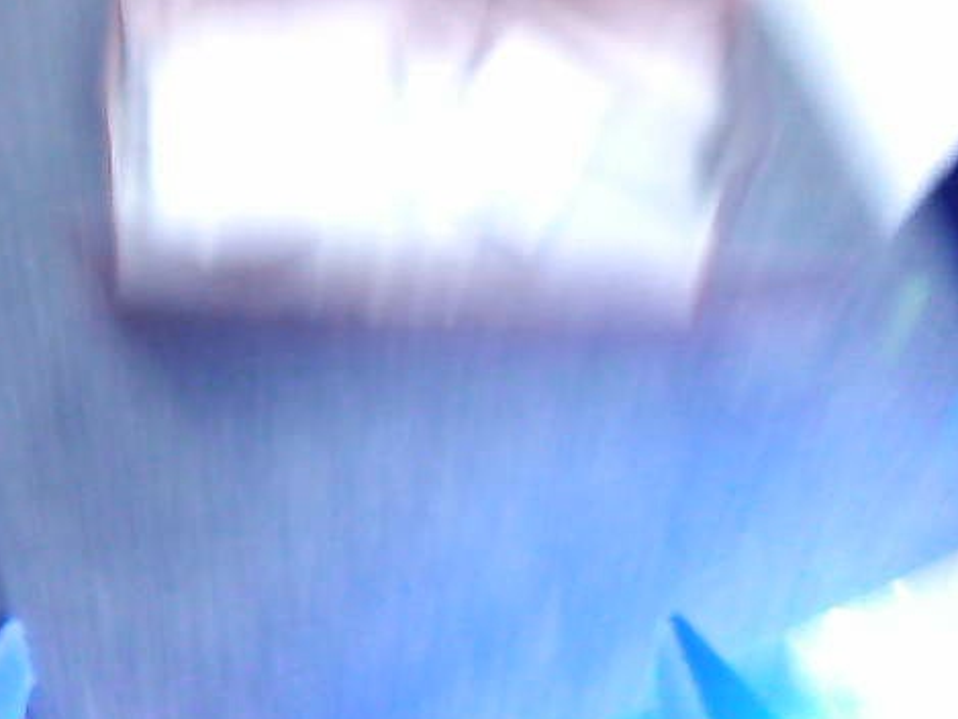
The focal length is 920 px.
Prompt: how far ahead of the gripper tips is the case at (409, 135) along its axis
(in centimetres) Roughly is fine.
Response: Looking down the gripper's axis, the fingertips are behind the case at (409, 135) by 17 cm.

